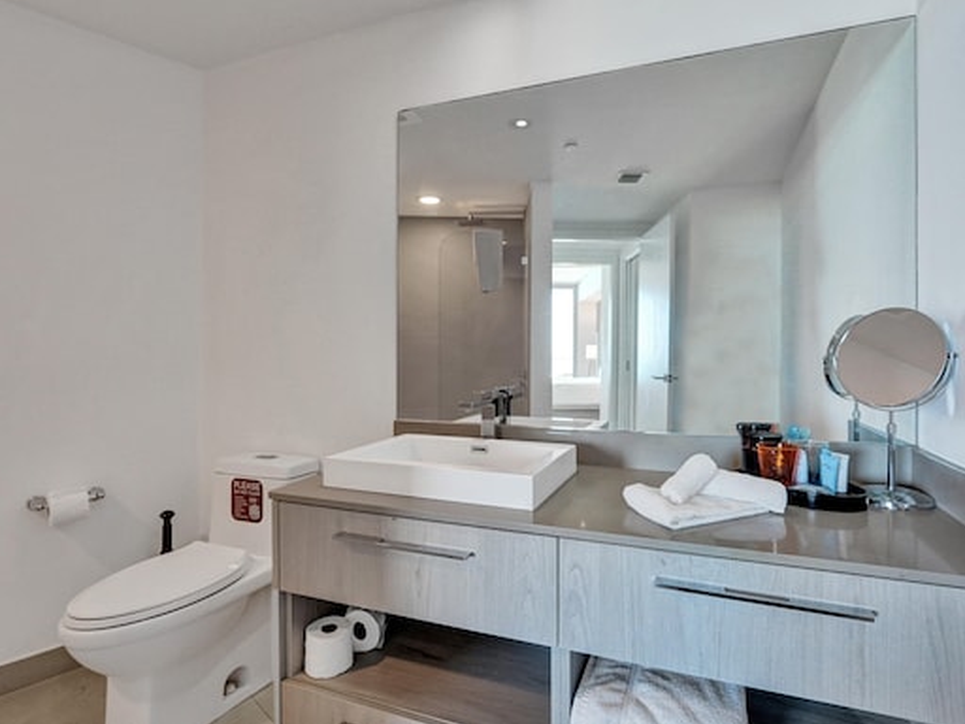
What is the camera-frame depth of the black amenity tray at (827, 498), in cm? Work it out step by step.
Opposite edges: (787, 498), (868, 498)
True size parallel to the image plane ≈ 18.5 cm
Size in pixels = 868 - 787 = 81 px
Focal length ≈ 560 px
Distance = focal length · true size / size in pixels = 560 · 18.5 / 81 = 127.9 cm
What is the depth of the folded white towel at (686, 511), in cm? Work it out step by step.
Opposite edges: (623, 488), (767, 513)
True size parallel to the image plane ≈ 32.0 cm
Size in pixels = √((767 - 623)² + (513 - 488)²) = 146 px
Distance = focal length · true size / size in pixels = 560 · 32.0 / 146 = 122.7 cm
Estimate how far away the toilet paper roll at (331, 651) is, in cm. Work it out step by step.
Opposite edges: (328, 615), (328, 679)
True size parallel to the image plane ≈ 17.1 cm
Size in pixels = 679 - 615 = 64 px
Distance = focal length · true size / size in pixels = 560 · 17.1 / 64 = 149.6 cm
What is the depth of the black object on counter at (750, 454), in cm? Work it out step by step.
Opposite edges: (758, 421), (758, 474)
True size parallel to the image plane ≈ 14.5 cm
Size in pixels = 474 - 421 = 53 px
Distance = focal length · true size / size in pixels = 560 · 14.5 / 53 = 153.2 cm
